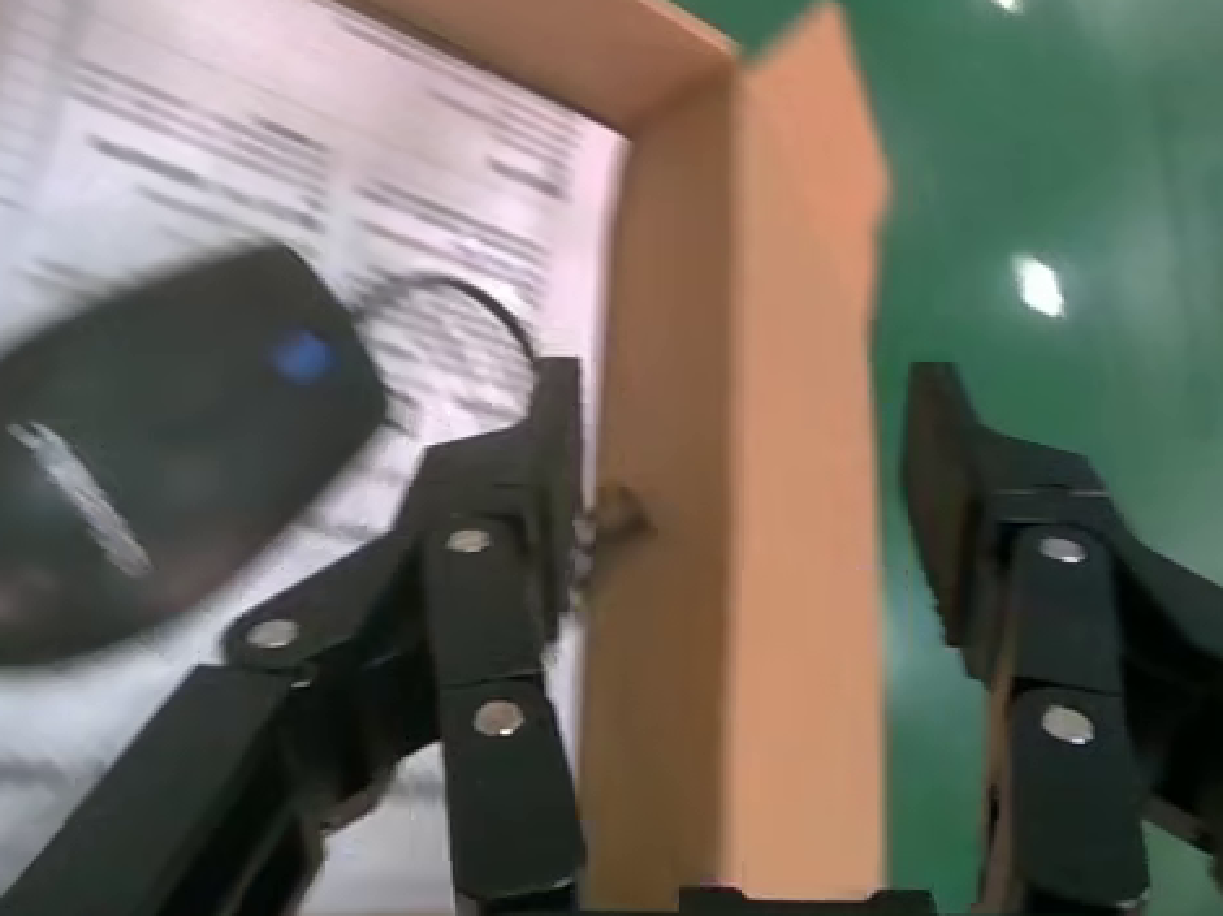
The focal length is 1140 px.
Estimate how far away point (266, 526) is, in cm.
23.3
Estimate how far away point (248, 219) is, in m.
0.263
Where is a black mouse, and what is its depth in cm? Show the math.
Pixel: (115, 464)
Edge pixels: (45, 329), (185, 611)
Apparent size = √((185 − 45)² + (611 − 329)²) = 315 px
Real size ≈ 5.9 cm
Distance = focal length × real size / apparent size = 1140 × 5.9 / 315 = 21.4 cm
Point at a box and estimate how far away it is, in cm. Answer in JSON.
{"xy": [729, 737], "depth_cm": 25.5}
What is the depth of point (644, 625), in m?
0.277
